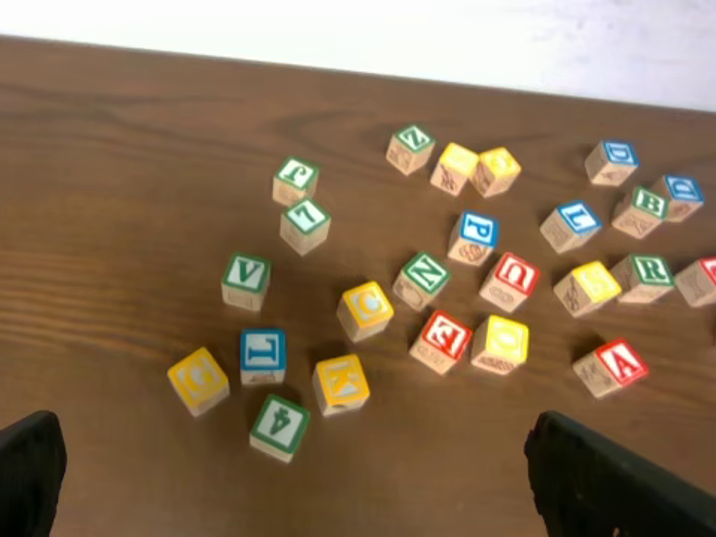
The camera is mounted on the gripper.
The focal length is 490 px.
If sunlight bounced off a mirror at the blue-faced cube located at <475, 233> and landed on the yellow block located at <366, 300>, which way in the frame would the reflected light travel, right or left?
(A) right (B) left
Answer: (B)
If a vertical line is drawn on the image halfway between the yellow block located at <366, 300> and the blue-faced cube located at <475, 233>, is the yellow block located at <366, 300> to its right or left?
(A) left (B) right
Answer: (A)
